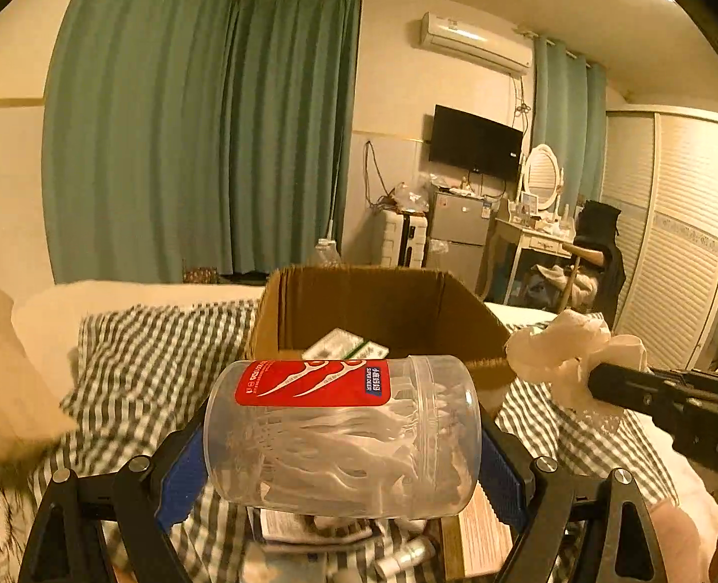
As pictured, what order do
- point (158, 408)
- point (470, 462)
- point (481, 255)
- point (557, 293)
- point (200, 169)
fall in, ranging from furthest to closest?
1. point (481, 255)
2. point (200, 169)
3. point (557, 293)
4. point (158, 408)
5. point (470, 462)

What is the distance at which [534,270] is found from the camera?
1684 millimetres

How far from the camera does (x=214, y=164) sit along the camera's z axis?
1.856 meters

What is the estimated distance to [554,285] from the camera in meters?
1.510

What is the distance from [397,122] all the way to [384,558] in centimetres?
225.6

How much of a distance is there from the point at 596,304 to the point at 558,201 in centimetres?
108.2

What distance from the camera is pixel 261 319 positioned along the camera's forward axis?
1.005 feet

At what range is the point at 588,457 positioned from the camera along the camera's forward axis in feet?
0.856

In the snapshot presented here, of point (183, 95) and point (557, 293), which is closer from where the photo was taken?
point (183, 95)

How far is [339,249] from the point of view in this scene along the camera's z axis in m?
2.236

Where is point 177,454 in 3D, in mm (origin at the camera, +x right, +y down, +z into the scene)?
(-53, 47, 69)

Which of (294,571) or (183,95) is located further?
(183,95)

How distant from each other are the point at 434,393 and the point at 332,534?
0.704 feet

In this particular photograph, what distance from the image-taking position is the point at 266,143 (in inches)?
76.45

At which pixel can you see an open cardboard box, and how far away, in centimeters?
(384,309), 47.7 centimeters

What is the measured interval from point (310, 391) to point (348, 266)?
0.361m

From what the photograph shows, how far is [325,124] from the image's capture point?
1.931 meters

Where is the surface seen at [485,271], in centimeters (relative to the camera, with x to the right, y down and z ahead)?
(95.9, -16.0, 219.4)
